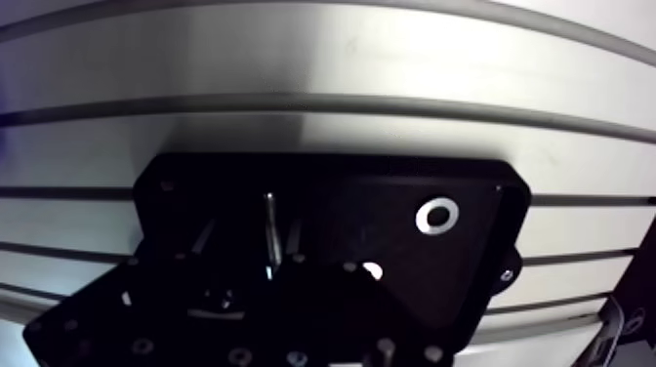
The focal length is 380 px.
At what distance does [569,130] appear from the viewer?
0.174 m

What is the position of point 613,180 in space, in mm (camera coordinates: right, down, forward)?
(188, -9, 190)

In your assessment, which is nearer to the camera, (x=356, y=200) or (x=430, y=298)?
(x=356, y=200)

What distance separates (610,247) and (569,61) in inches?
6.31

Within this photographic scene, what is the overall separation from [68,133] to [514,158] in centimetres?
24.0

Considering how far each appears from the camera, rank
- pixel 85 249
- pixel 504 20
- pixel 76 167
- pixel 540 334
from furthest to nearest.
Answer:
pixel 540 334 > pixel 85 249 > pixel 76 167 > pixel 504 20

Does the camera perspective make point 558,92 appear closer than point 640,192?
Yes

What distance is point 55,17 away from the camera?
0.135 meters

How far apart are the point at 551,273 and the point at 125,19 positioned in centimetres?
30.5

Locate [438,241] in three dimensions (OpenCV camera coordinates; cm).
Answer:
(6.4, 2.7, 20.3)

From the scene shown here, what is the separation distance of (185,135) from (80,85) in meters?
0.063

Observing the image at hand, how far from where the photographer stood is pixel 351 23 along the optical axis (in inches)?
5.71

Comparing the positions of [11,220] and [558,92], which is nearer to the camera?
[558,92]

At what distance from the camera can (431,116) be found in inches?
6.72

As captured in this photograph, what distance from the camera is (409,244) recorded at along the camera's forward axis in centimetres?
20.2

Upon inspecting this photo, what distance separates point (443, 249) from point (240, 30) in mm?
157

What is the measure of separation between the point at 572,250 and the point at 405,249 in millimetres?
132

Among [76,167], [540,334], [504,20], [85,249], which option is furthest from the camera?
[540,334]

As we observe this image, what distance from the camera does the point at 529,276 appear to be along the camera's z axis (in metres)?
0.232

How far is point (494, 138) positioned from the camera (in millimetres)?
175

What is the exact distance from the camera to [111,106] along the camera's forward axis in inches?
6.45

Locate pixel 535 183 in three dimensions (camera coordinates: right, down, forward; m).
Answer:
(0.121, -0.006, 0.190)

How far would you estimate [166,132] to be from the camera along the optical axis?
0.169m
